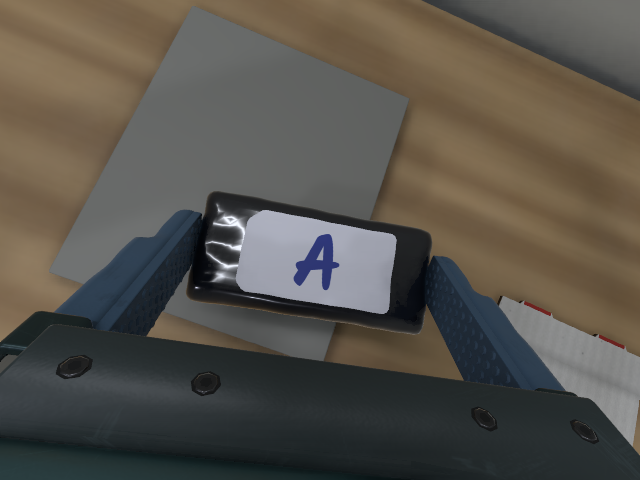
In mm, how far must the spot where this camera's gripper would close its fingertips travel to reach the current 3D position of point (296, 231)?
17

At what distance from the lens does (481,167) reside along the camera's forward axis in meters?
0.243

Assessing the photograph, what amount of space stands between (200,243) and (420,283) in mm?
97

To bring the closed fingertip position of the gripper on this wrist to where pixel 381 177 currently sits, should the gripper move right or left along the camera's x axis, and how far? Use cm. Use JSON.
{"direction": "right", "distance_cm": 4.2}

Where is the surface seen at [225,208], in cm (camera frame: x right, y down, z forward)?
(-4.0, -1.3, 14.0)

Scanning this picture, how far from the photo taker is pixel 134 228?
0.190 m

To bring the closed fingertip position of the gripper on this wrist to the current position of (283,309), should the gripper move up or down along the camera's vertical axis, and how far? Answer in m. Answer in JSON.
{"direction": "down", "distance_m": 0.023}

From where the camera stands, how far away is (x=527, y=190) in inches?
9.69

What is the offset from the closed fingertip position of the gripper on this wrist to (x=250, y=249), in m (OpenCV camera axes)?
(-0.028, -0.002, -0.015)

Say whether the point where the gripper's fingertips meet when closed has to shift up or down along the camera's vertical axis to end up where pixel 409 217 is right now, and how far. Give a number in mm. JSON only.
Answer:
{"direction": "up", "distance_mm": 22}

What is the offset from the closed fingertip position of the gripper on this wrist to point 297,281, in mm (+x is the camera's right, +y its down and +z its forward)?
(-8, 11, -14)

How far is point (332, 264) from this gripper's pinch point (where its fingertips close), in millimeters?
13

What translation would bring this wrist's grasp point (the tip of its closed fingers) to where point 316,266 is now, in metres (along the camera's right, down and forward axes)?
(0.000, 0.005, -0.012)

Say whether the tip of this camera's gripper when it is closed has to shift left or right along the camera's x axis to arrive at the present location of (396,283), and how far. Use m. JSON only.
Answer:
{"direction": "right", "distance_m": 0.035}

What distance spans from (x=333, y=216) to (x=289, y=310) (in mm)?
45

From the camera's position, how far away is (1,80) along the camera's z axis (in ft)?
0.661

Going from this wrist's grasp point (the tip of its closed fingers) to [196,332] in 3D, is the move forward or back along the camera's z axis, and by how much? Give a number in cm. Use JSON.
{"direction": "forward", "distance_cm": 4.1}

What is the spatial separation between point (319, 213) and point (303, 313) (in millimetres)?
44

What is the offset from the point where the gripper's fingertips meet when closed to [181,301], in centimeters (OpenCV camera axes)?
(-7.7, 2.9, 3.4)

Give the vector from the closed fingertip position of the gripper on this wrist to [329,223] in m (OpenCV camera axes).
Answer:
(0.005, -0.013, -0.008)
